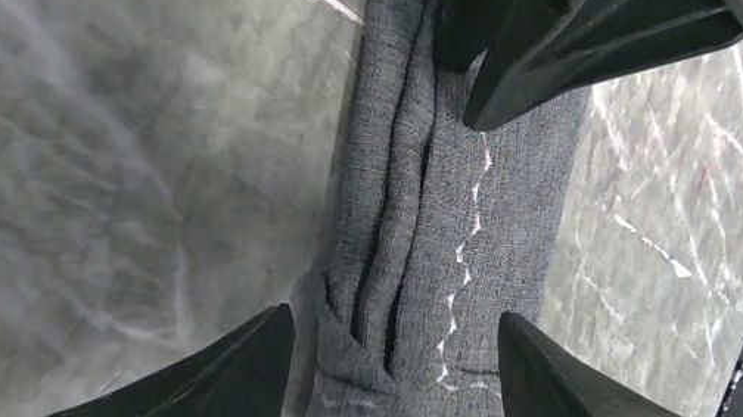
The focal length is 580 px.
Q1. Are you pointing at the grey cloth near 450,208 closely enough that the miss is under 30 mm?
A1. yep

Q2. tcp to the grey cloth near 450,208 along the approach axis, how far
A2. 5.0 cm

